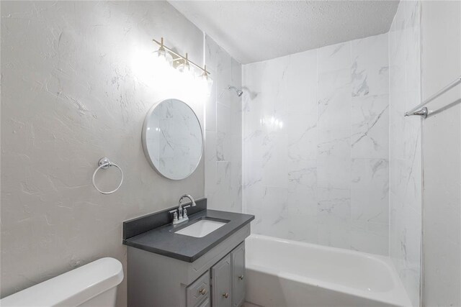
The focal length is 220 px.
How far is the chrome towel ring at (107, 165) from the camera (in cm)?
120.0
